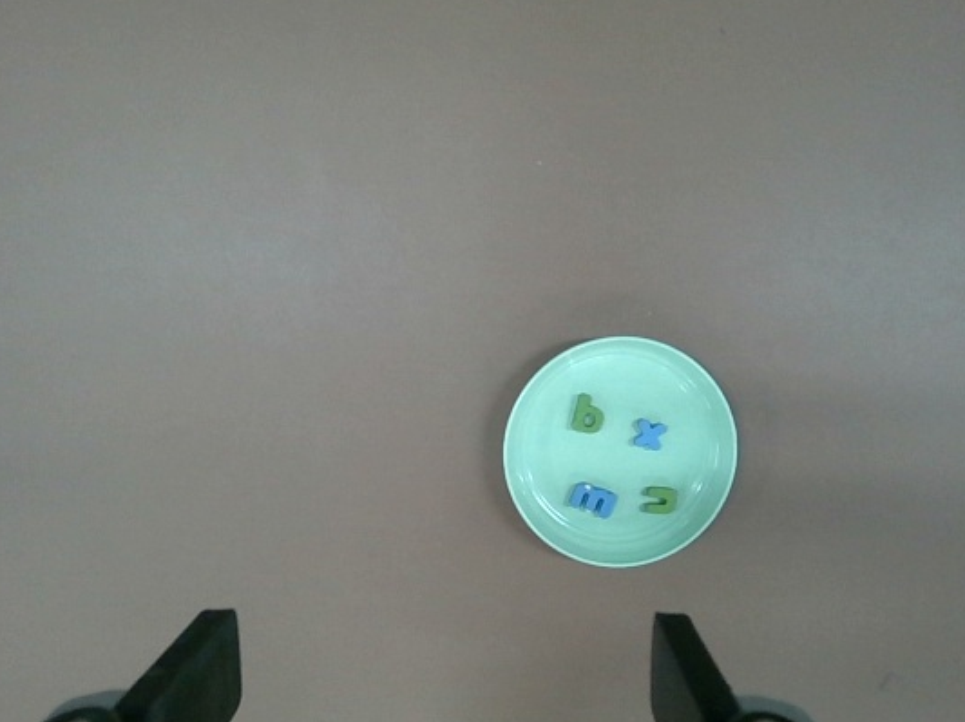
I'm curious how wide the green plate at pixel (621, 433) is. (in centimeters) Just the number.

19.9

